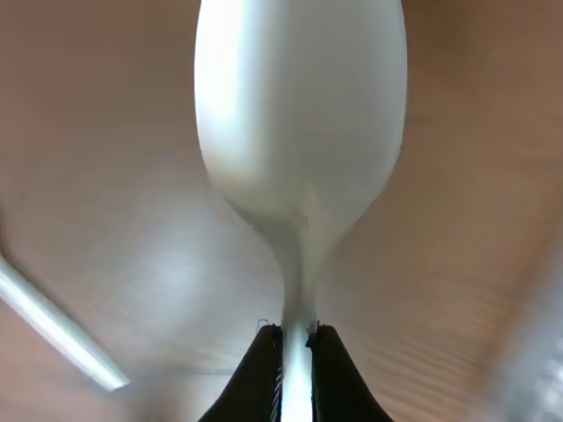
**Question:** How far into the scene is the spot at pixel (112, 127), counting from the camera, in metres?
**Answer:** It's roughly 0.198 metres from the lens.

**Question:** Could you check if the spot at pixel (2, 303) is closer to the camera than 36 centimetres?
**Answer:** Yep.

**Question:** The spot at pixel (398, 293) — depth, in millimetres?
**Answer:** Maybe 226 millimetres.

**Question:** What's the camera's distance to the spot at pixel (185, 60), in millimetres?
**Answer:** I'd estimate 192 millimetres.

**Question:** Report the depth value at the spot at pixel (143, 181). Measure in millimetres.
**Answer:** 205 millimetres from the camera.

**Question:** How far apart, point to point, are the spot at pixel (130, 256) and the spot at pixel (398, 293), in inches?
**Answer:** About 6.2 inches apart.

